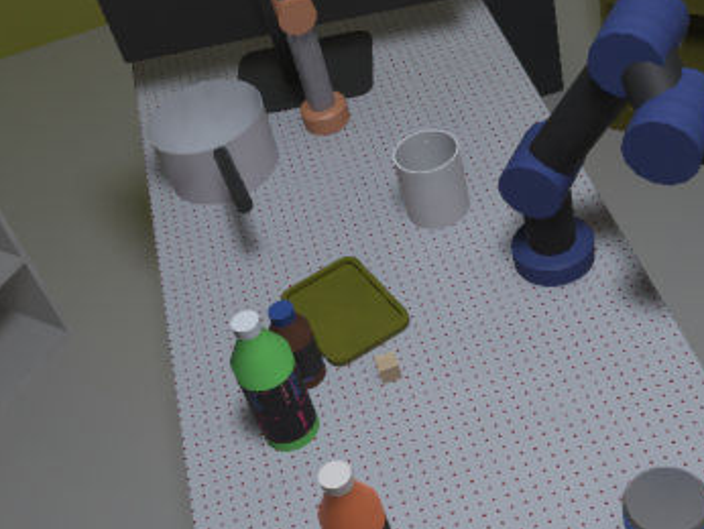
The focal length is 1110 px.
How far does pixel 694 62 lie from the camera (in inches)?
107.25

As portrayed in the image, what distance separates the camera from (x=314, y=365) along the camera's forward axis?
4.238 ft

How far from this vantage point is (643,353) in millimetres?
1237

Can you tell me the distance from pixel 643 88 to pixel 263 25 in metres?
0.802

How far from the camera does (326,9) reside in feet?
5.551

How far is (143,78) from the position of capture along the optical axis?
6.168ft

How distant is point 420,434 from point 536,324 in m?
0.198

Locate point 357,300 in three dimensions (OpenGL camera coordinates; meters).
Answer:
(0.006, -0.045, -1.393)

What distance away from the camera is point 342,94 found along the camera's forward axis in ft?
5.585

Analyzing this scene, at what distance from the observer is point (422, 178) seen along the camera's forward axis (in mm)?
1398

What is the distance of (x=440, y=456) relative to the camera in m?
1.199

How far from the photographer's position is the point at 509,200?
1271 millimetres

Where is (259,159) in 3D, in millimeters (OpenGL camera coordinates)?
(-131, 147, -1584)

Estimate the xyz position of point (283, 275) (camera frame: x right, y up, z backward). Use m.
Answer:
(-0.089, -0.015, -1.460)
